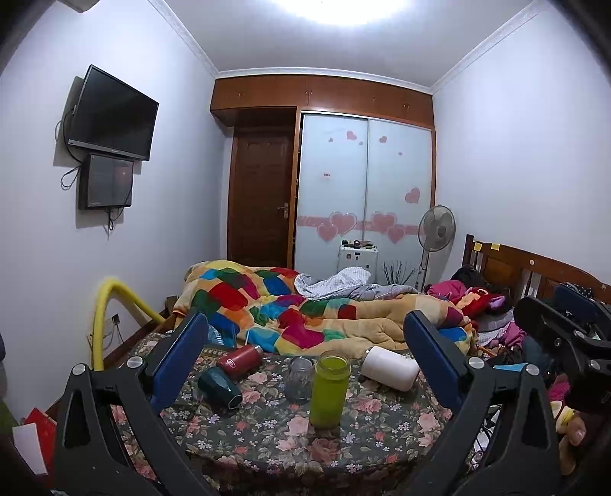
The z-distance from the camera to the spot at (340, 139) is two hundred twenty-three centimetres.
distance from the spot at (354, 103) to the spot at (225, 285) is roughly two hundred nineteen centimetres
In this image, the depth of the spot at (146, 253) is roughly one hundred forty-three centimetres.
